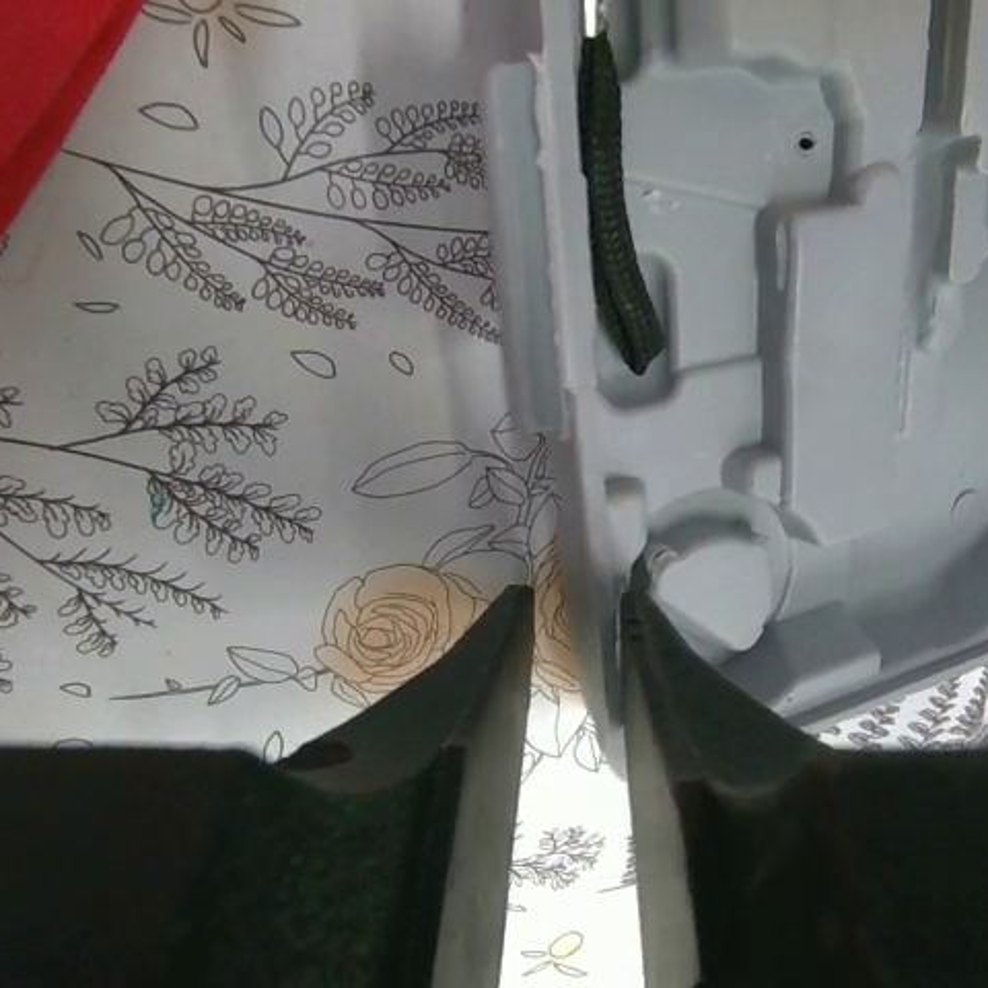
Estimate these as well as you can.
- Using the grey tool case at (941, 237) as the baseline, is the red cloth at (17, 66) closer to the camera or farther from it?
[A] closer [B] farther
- A
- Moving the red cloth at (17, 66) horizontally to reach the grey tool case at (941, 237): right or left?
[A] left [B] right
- B
